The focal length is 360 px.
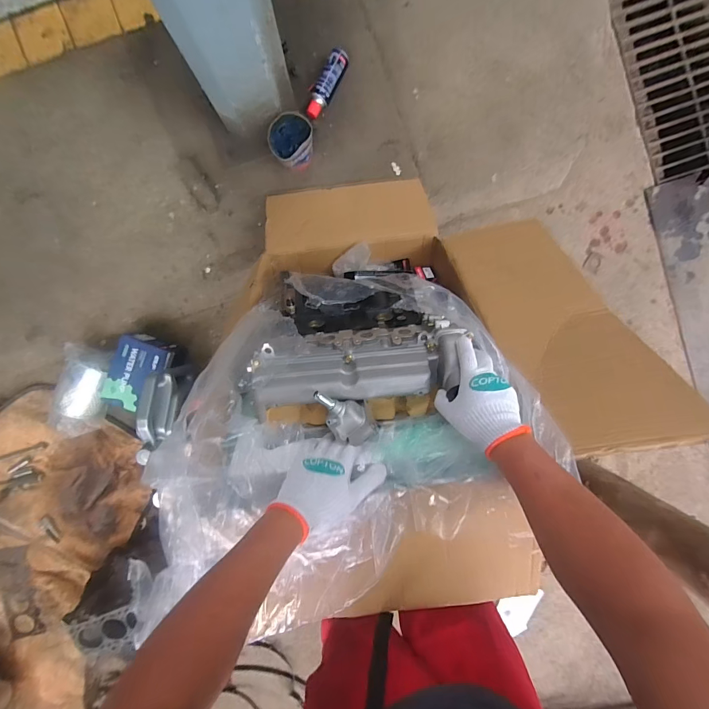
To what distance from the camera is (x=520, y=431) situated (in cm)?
46.7

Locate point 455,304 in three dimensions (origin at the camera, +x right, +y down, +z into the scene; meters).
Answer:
(0.209, -0.103, 0.743)

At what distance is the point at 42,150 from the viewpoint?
3.403 feet

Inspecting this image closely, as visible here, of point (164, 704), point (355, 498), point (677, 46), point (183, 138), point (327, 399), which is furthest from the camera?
point (677, 46)

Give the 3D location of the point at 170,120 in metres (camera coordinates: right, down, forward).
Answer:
(-0.545, -0.691, 1.056)

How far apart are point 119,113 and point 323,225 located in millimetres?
681

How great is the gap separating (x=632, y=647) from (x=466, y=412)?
27.8 cm

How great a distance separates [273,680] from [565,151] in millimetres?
2056

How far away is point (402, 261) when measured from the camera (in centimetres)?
104.8

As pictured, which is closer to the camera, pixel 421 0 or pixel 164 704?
pixel 164 704

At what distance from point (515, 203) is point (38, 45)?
150.9cm

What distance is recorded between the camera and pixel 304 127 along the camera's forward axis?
3.378 feet

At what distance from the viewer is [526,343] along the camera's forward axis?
921 millimetres

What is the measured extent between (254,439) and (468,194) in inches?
39.91

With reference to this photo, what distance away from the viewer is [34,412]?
3.816 ft

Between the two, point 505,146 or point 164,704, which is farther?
point 505,146

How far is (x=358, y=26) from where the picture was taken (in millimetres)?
1064

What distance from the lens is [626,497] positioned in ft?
2.852

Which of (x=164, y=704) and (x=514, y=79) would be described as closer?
(x=164, y=704)

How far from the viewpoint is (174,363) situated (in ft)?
3.866

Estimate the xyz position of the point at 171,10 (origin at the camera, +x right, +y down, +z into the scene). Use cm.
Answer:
(-33.1, -62.1, 64.5)

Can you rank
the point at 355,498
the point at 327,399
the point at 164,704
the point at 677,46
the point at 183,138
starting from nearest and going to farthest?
1. the point at 164,704
2. the point at 355,498
3. the point at 327,399
4. the point at 183,138
5. the point at 677,46

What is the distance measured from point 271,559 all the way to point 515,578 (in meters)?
0.402
